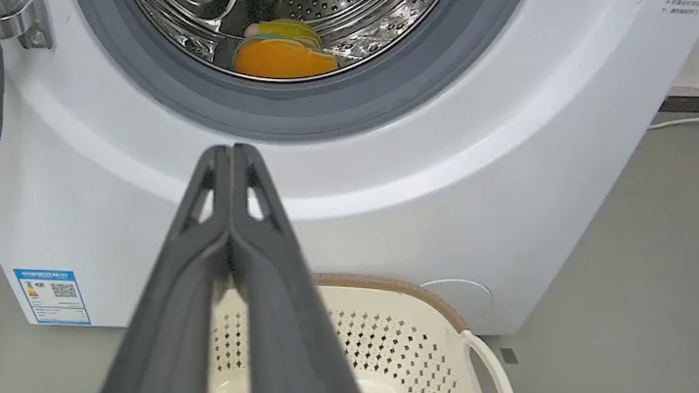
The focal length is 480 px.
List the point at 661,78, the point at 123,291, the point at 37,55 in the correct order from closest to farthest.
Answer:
the point at 37,55 → the point at 661,78 → the point at 123,291

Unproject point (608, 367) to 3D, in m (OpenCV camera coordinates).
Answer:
(0.314, 0.209, 0.700)

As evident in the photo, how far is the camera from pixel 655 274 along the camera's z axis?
831mm

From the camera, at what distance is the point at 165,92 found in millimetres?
376

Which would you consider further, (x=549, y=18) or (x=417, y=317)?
(x=417, y=317)

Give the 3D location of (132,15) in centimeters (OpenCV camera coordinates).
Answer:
(-17.5, -14.7, 34.9)

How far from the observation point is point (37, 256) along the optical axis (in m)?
0.465

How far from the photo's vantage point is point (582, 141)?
0.450m

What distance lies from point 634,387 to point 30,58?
2.521 feet

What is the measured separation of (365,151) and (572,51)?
18.1cm

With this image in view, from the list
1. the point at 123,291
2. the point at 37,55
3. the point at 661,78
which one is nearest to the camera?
the point at 37,55

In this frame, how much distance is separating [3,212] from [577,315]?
73.6cm

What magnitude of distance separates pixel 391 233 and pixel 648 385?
0.415 m

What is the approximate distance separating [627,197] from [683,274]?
6.22 inches

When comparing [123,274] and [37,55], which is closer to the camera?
[37,55]

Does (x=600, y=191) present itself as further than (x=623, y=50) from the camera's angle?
Yes

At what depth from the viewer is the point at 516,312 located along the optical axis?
632 millimetres

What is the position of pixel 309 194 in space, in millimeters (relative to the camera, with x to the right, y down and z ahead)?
(-41, -2, 475)

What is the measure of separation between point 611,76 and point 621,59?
0.015 meters

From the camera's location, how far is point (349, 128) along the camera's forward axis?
1.416 ft

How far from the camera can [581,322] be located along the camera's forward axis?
0.744 metres

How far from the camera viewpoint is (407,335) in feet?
1.886

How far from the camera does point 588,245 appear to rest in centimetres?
84.9
